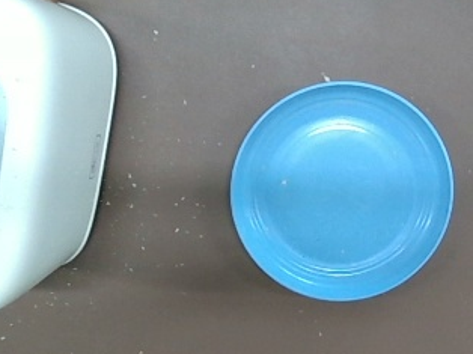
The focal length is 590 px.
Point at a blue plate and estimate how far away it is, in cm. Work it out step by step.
Position in the image: (344, 172)
Edges: (231, 191), (452, 191)
Apparent span = 452 − 231 = 221 px
True span ≈ 19.7 cm
Distance = focal length × true span / apparent span = 590 × 19.7 / 221 = 52.6 cm
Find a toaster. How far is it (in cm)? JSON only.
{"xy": [15, 68], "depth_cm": 35.5}
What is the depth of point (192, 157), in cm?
53.0
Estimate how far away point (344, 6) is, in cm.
51.2
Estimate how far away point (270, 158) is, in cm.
52.2
